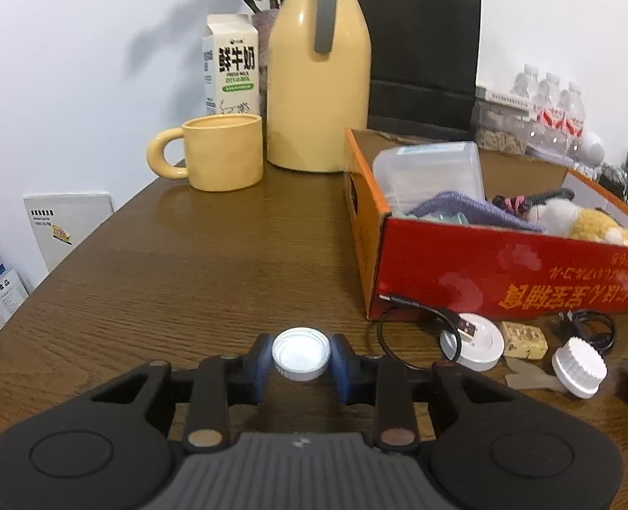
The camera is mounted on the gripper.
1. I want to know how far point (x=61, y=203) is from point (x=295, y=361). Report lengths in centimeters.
99 cm
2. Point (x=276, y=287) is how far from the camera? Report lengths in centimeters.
22 cm
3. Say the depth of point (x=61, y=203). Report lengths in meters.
0.76 m
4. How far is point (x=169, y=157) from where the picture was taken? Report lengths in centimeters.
68 cm
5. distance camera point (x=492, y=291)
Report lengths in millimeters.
179 mm
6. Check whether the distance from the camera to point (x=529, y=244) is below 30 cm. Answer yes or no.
yes
